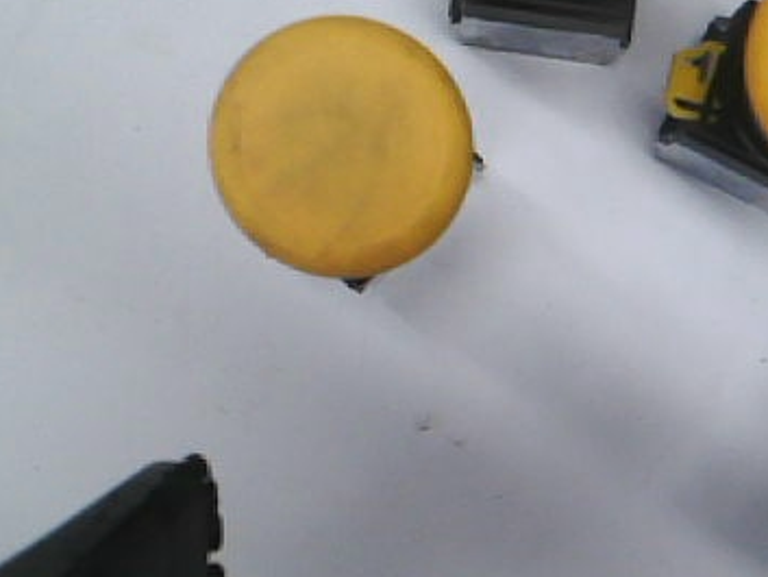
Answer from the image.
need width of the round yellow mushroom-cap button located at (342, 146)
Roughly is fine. About 4cm across.
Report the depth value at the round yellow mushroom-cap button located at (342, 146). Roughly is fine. Maybe 15cm.
